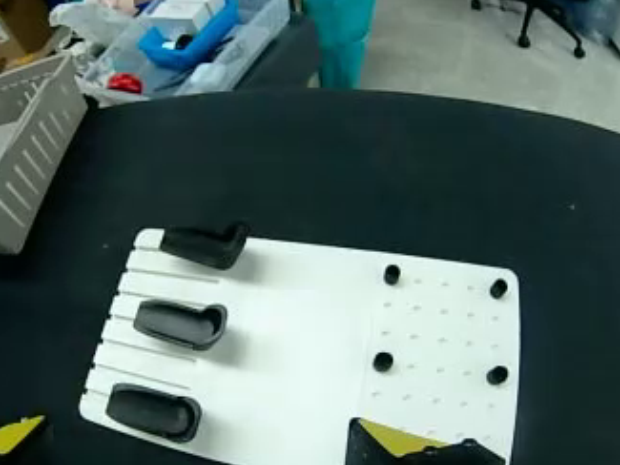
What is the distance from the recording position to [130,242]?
31.4 centimetres

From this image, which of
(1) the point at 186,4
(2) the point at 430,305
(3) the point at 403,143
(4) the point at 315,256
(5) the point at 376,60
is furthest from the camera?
(5) the point at 376,60

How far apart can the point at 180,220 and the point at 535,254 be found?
0.294 metres

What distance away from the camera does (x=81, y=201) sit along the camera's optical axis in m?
0.347

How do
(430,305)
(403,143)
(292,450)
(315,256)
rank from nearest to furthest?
(292,450)
(430,305)
(315,256)
(403,143)

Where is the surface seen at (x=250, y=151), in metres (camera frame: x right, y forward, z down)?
(-0.051, 0.357, -0.074)

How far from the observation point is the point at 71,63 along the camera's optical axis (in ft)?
1.225

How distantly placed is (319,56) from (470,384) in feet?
2.345

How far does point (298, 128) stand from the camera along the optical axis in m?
0.369

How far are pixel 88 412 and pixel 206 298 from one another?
4.78 inches

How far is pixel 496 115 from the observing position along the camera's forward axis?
0.370 meters

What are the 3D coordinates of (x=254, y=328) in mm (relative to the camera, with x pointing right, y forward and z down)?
(-36, 261, 64)

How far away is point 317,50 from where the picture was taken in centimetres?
76.4

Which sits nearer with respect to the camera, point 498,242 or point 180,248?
point 180,248

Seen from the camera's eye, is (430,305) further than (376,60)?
No

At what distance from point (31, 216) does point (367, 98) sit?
1.176ft

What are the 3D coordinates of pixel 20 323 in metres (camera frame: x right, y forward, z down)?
(-0.250, 0.278, 0.077)

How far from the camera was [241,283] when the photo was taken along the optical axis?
0.916ft

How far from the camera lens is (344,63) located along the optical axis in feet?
4.298

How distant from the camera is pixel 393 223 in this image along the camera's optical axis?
308 millimetres

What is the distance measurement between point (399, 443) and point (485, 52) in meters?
2.024

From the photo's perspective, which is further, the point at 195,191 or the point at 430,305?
the point at 195,191

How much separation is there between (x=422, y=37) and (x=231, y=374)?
192.8cm
